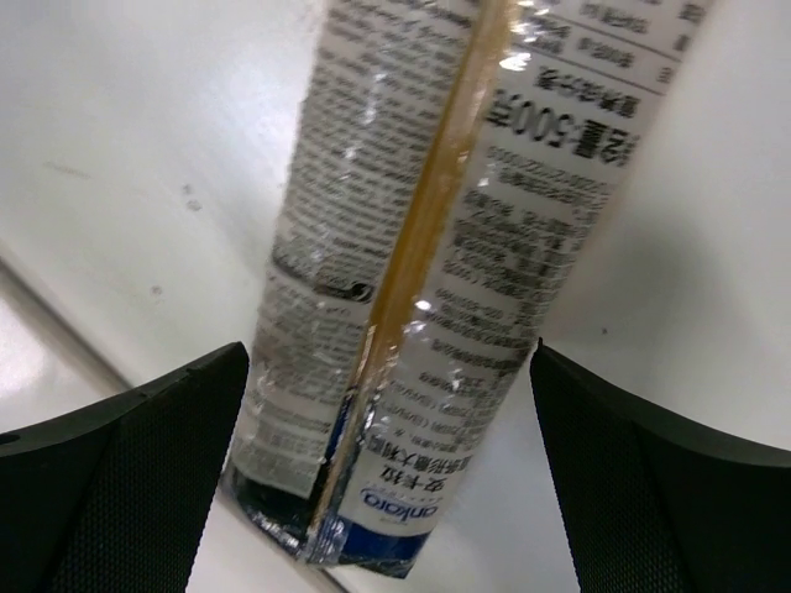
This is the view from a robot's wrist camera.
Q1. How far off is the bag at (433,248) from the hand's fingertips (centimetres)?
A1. ~3.8 centimeters.

